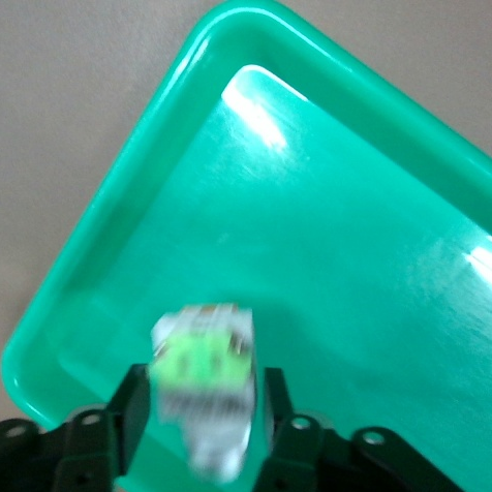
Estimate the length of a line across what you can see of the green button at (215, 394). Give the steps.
Physical size ≈ 3.6 cm
Edges: (153, 396), (255, 393)
Apparent size = √((255 − 153)² + (396 − 393)²) = 102 px
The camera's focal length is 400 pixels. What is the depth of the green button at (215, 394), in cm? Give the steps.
Distance = focal length × physical size / apparent size = 400 × 3.6 / 102 = 14.1 cm
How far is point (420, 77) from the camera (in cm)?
18.4
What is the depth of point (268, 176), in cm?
20.4
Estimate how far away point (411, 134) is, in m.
0.17
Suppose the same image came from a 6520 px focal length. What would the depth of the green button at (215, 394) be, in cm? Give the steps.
Distance = focal length × physical size / apparent size = 6520 × 3.6 / 102 = 230.1 cm
